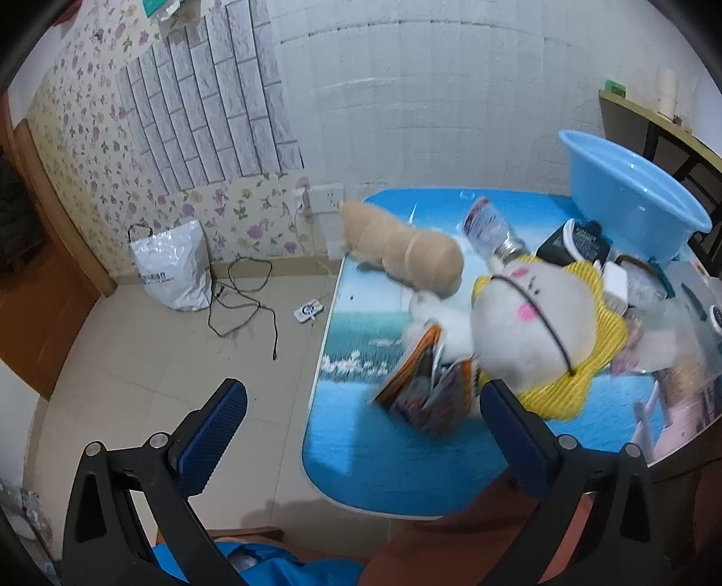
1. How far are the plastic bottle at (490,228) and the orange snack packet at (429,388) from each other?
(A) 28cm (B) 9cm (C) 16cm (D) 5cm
C
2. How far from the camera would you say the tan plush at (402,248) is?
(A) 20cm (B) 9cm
A
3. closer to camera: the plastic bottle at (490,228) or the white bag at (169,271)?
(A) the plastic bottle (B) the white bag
A
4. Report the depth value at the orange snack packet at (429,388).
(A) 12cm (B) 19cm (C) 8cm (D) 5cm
A
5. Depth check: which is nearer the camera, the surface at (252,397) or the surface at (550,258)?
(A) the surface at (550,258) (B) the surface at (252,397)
A
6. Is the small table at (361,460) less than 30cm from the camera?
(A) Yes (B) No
A
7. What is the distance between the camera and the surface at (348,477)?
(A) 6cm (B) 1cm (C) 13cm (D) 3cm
C
